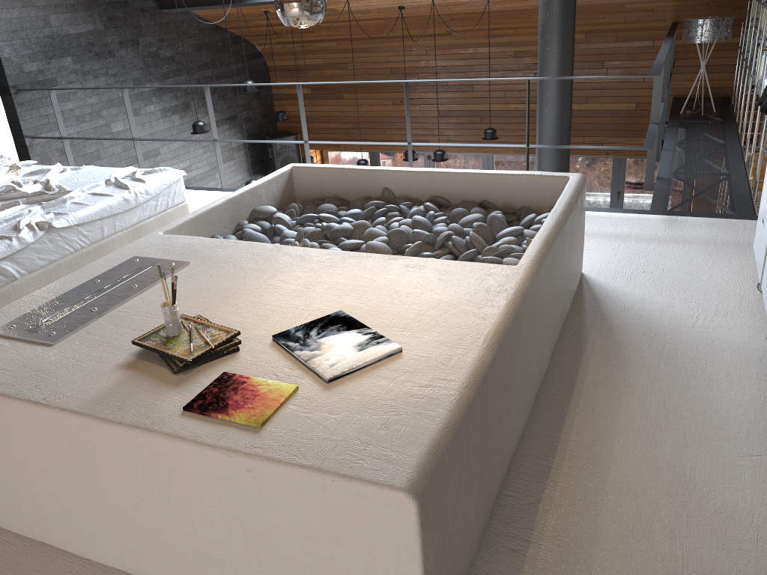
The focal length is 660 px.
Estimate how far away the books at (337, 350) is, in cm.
204.1
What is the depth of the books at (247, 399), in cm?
180.3
